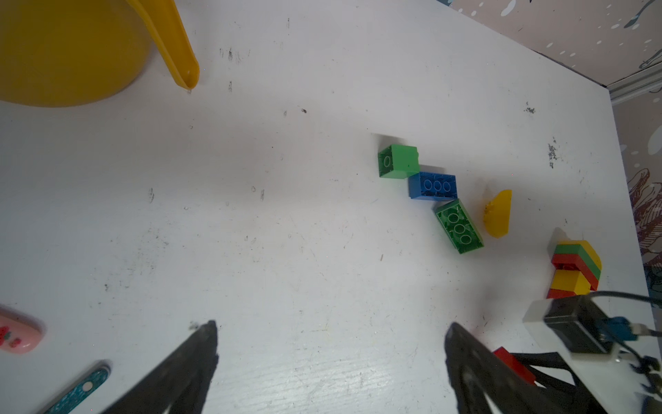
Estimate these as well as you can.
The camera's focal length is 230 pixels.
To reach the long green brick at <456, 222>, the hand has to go right.
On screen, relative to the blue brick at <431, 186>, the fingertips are lower.
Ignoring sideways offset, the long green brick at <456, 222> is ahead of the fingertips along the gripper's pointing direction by 8.0 inches.
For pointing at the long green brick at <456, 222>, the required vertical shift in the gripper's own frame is down.
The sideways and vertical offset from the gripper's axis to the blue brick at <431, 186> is 5.3 inches right and 1.2 inches down.
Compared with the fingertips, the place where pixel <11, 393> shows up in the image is lower.
